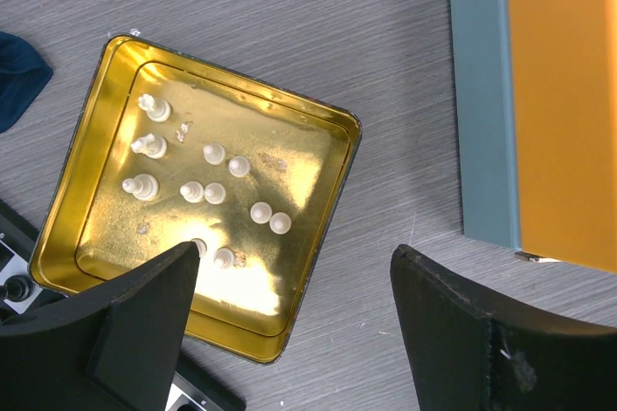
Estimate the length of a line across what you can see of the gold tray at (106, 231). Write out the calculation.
Real size ≈ 17.8 cm
Edge pixels: (68, 153), (321, 243)
Size in the image = √((321 − 68)² + (243 − 153)²) = 269 px
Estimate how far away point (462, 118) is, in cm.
27.3
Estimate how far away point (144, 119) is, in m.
0.281
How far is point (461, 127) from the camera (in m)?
0.278
